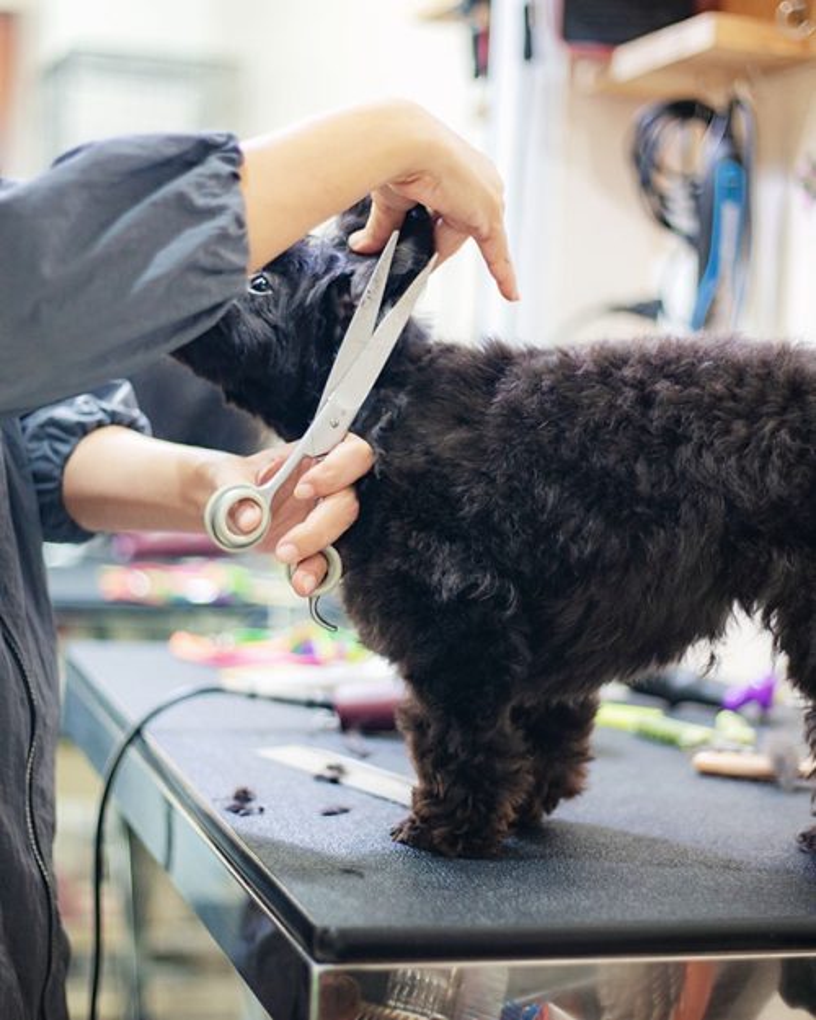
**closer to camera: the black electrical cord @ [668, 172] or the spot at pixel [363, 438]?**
the spot at pixel [363, 438]

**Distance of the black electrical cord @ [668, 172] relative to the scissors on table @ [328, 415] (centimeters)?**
80.3cm

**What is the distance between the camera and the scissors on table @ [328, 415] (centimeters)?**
108.6cm

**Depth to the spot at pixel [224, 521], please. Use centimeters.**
109.0cm

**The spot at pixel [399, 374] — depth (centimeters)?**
112.6cm

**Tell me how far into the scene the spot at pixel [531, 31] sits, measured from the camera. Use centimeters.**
186.2cm

